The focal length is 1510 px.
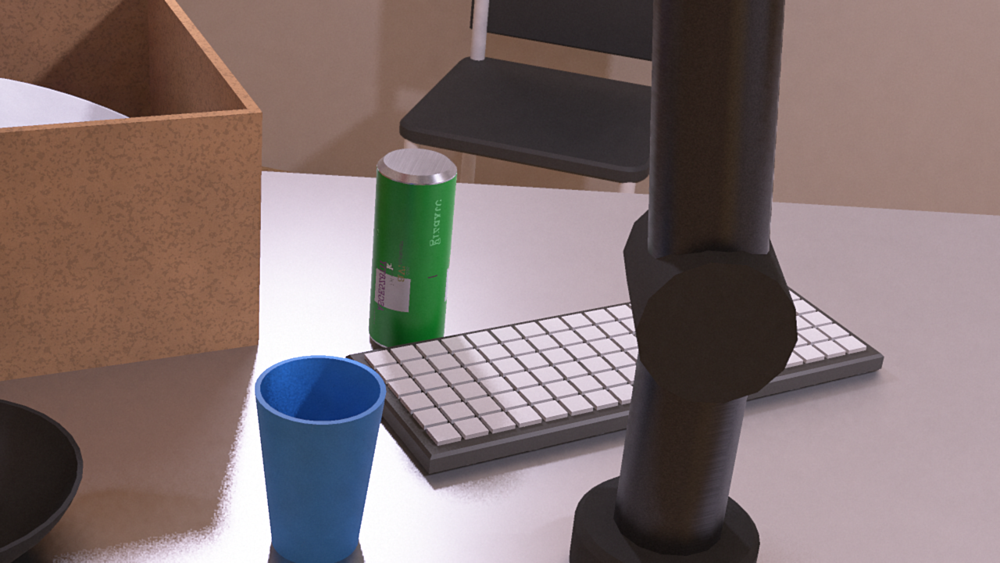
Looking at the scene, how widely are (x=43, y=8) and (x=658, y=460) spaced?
25.60 inches

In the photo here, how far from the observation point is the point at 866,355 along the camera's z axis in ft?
3.498

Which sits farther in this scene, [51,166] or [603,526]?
[51,166]

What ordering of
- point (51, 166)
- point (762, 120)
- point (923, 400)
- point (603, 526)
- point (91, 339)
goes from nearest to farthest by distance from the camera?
point (762, 120) → point (603, 526) → point (51, 166) → point (91, 339) → point (923, 400)

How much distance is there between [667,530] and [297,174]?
599 mm

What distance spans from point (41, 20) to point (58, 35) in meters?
0.018

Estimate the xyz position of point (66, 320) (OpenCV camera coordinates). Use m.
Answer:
(-0.277, 0.025, 0.966)

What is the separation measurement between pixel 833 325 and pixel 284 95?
8.101 ft

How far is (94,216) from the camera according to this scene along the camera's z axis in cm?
94.2

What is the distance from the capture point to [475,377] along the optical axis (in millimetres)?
990

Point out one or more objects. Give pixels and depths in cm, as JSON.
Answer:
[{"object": "cup", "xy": [317, 453], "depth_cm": 78.6}, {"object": "can", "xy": [411, 246], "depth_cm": 99.8}]

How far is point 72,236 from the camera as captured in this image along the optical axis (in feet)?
3.090

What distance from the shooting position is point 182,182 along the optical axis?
0.956 meters

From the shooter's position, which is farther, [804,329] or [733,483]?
[804,329]

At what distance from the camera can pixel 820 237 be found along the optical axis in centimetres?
127.0

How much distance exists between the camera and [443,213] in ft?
3.271

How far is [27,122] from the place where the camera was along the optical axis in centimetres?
106.3

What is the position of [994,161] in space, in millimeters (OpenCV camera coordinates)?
(992, -240, 3028)
